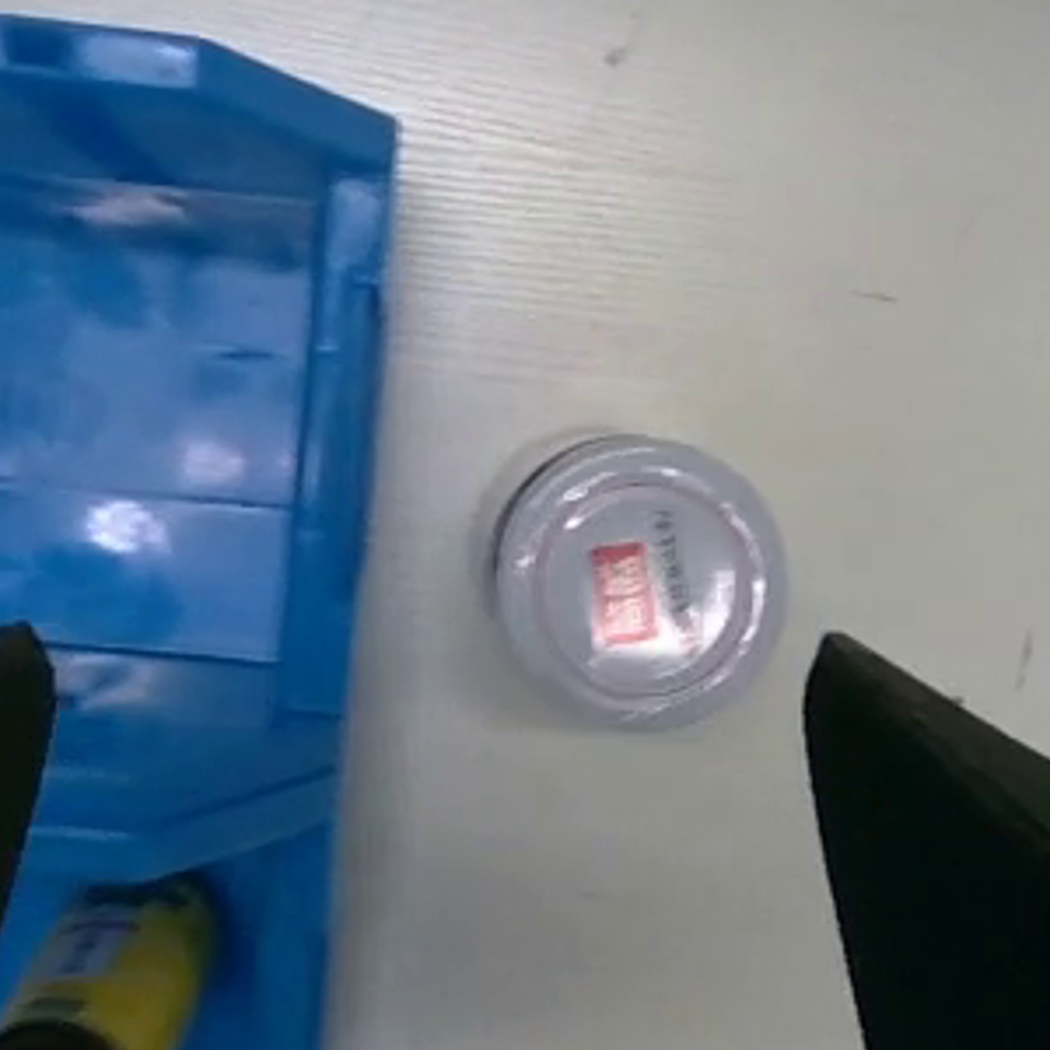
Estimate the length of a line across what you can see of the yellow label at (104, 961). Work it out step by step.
Physical size ≈ 3.7 cm
Edge pixels: (55, 935), (194, 1009)
Apparent size = √((194 − 55)² + (1009 − 935)²) = 157 px
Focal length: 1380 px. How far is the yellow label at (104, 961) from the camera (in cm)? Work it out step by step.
Distance from the camera = focal length × physical size / apparent size = 1380 × 3.7 / 157 = 32.5 cm
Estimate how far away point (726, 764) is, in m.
0.384
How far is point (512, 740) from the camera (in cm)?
38.1
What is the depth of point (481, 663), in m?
0.379
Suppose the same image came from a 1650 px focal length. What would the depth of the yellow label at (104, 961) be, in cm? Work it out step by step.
Distance from the camera = focal length × physical size / apparent size = 1650 × 3.7 / 157 = 38.9 cm
